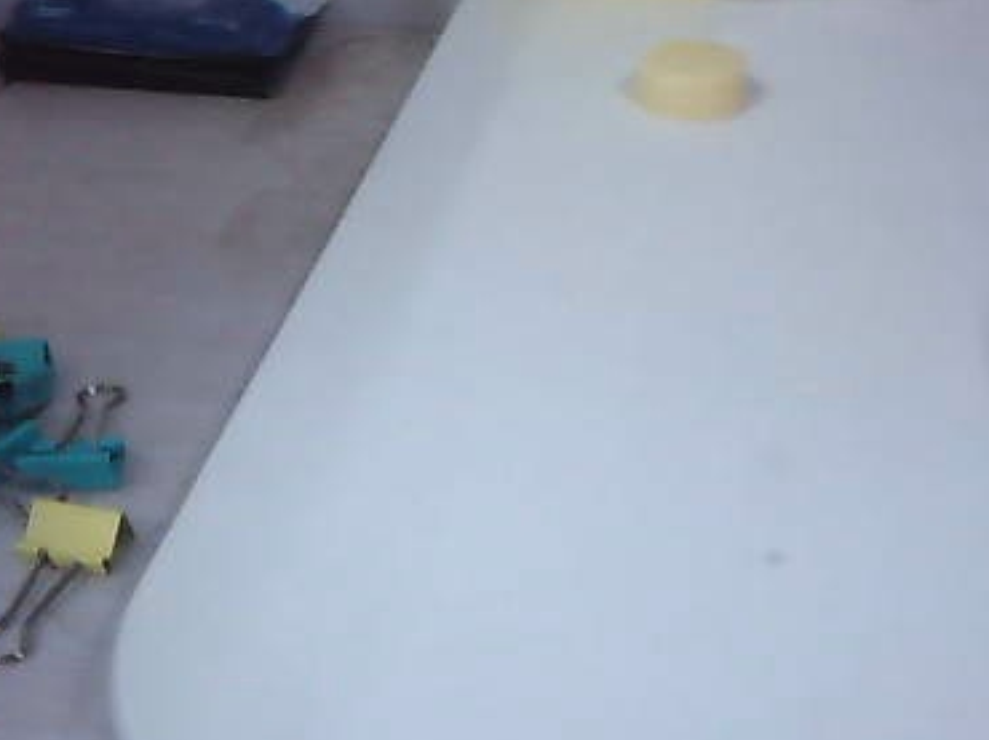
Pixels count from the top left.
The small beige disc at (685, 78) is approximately 3.4 cm in width.
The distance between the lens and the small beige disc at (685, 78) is 36.4 cm.
